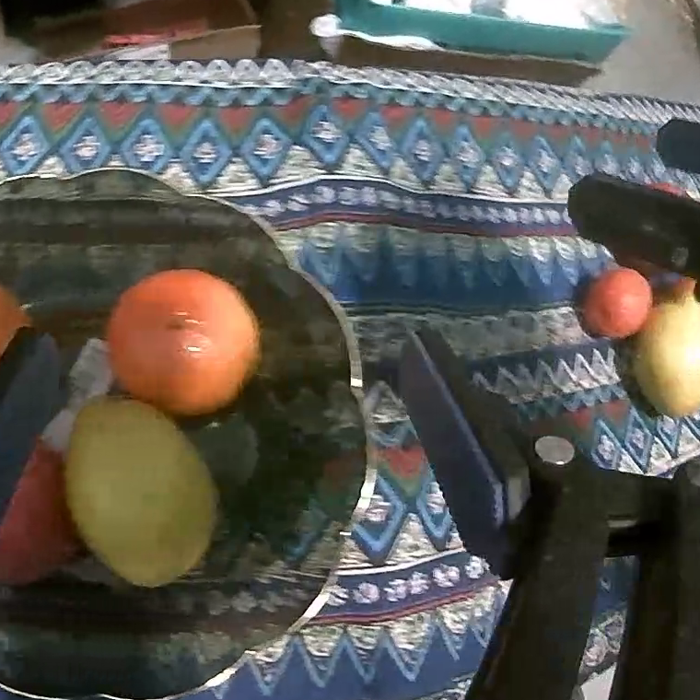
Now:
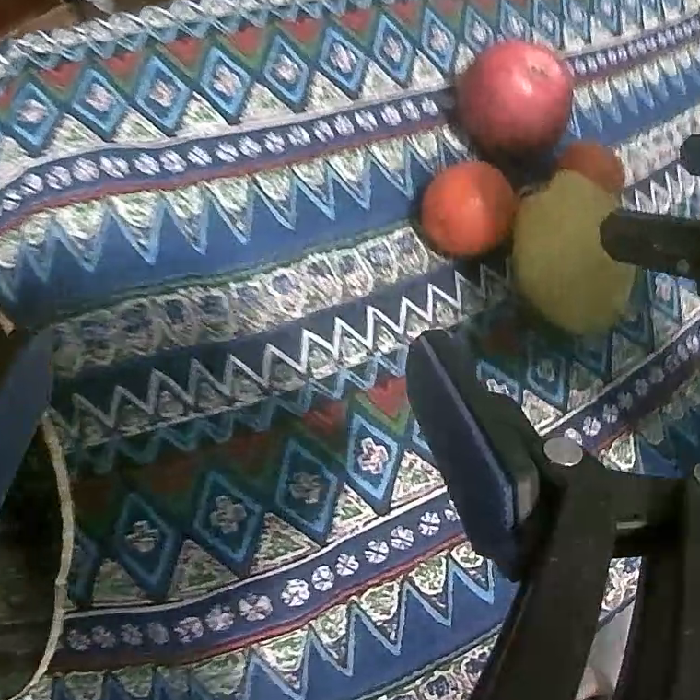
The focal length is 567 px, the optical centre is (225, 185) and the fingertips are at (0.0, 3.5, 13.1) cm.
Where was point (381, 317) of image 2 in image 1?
[547, 370]
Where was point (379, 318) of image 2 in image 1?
[546, 370]
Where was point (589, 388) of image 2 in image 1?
[663, 459]
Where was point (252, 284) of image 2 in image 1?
[471, 322]
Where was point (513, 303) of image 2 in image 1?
[626, 382]
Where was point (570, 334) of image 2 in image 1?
[657, 415]
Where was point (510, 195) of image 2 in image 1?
[650, 301]
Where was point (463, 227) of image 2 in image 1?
[617, 315]
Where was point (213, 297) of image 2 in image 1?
[447, 324]
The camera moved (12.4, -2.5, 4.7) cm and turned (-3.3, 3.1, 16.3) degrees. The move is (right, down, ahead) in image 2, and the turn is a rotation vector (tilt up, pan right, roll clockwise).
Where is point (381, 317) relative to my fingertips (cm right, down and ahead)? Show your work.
In image 1: (547, 370)
Lens distortion: too large to triangulate
Depth ≈ 25.5 cm
Right of the camera ≈ 7.4 cm
Down from the camera ≈ 6.2 cm
Offset = (right, down, depth) - fingertips = (7.4, 6.2, 25.5) - (0.0, 3.5, 13.1) = (7.4, 2.7, 12.4) cm
Would closing now pinch that exact spot? no
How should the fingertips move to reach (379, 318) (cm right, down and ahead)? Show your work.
In image 1: (546, 370)
Lens distortion: too large to triangulate
Depth ≈ 25.5 cm
Right of the camera ≈ 7.3 cm
Down from the camera ≈ 6.3 cm
Offset = (right, down, depth) - fingertips = (7.3, 6.3, 25.5) - (0.0, 3.5, 13.1) = (7.3, 2.8, 12.4) cm
Would closing now pinch that exact spot? no
